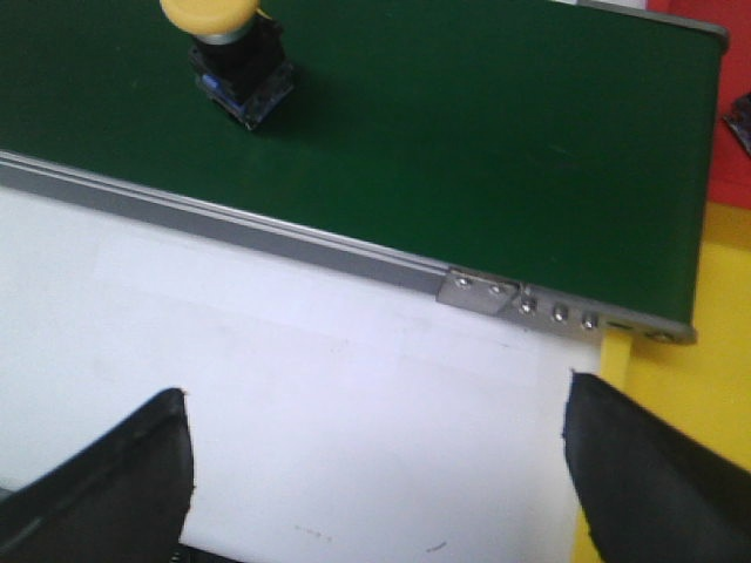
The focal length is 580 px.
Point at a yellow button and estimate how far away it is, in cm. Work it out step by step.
Position in the image: (212, 20)
Opposite edges: (167, 17), (251, 17)
Size in pixels = 251 − 167 = 84 px
Actual size ≈ 3.0 cm
Distance from the camera = focal length × actual size ÷ size in pixels = 580 × 3.0 ÷ 84 = 20.7 cm
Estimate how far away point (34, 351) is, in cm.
32.7
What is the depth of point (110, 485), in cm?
8.3
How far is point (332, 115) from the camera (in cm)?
28.5
